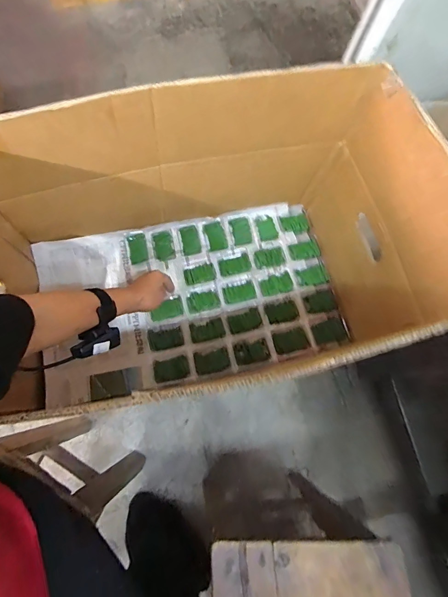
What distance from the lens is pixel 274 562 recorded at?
21.89 inches

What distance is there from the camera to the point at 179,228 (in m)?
0.74

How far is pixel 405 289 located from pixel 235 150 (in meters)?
0.34

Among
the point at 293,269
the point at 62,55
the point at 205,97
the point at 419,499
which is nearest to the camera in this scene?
the point at 205,97

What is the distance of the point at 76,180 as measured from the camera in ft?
1.70

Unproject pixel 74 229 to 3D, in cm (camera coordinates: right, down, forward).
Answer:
(-29.9, -14.2, 65.4)

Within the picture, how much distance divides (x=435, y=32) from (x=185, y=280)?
0.64 m

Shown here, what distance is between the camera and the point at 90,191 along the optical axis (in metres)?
0.56

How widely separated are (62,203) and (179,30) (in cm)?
124.8

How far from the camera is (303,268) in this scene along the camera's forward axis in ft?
2.49

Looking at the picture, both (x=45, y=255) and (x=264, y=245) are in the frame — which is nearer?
(x=45, y=255)

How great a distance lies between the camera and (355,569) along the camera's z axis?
559mm

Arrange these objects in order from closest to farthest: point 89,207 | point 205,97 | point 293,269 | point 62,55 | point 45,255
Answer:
point 205,97
point 89,207
point 45,255
point 293,269
point 62,55

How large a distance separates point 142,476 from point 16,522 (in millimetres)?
649

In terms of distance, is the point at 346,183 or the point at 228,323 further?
the point at 228,323

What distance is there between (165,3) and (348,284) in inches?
57.04

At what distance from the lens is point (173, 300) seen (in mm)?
713

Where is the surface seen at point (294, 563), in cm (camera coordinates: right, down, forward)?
(8.6, 34.6, 56.2)

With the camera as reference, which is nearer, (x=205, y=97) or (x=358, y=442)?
(x=205, y=97)

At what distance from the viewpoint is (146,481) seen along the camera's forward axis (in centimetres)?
99.7

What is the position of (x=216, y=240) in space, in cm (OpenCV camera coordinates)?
(-2.2, -13.5, 75.0)

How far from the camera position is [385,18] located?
53.2 cm

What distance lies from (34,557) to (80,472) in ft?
1.28
